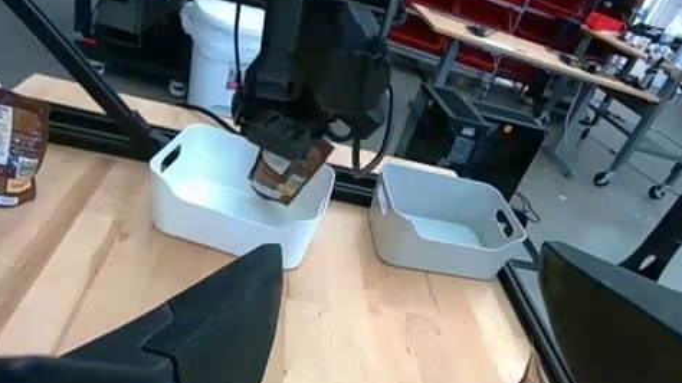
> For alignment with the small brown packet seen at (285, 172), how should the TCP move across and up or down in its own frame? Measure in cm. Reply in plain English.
Shift 10.0 cm to the left and 12.1 cm down.
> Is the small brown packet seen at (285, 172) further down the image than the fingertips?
No.
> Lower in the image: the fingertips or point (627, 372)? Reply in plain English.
Point (627, 372) is lower in the image.
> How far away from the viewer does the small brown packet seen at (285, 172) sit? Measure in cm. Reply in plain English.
Maybe 53.7 cm.
